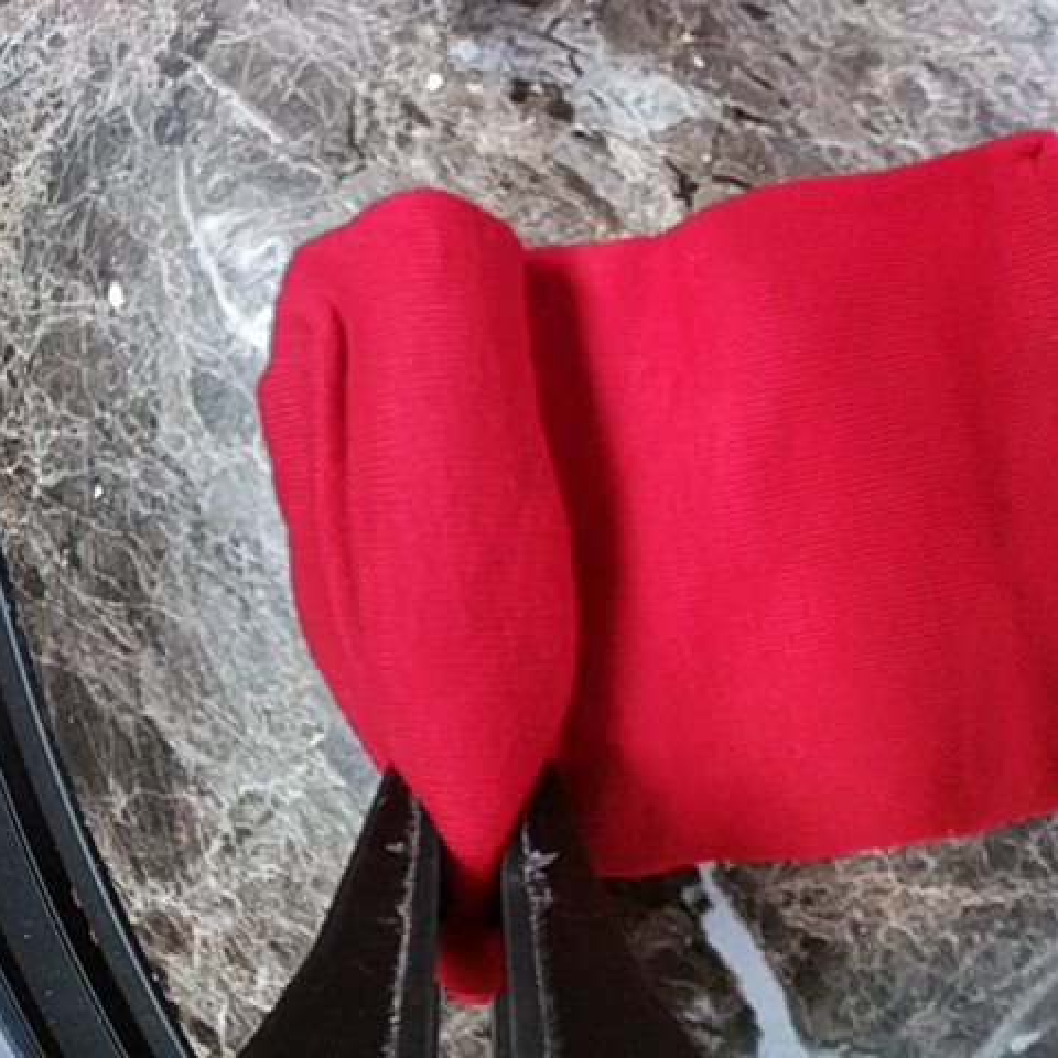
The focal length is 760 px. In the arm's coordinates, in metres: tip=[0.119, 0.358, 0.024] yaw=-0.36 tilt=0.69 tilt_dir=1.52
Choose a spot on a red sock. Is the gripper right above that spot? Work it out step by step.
Red sock: pixel (770, 516)
Where the gripper would land: (470, 799)
Error right in the picture: about 0.033 m
Error up in the picture: about 0.032 m
Picture right, in the arm's axes = (cos(yaw), sin(yaw)) = (cos(-0.36), sin(-0.36)) = (0.936, -0.352)
Picture up, in the arm's axes = (-sin(yaw), cos(yaw)) = (0.352, 0.936)
Move = error right * picture right + error up * picture up = 0.033 * (0.936, -0.352) + 0.032 * (0.352, 0.936) = (0.042, 0.018) m
Target = tip + move = (0.119, 0.358) + (0.042, 0.018) = (0.161, 0.376) m
Length of the move = sqrt(0.042^2 + 0.018^2) = 0.046 m
Lined up (within 0.02 m)? 0.046 >= 0.02, so no
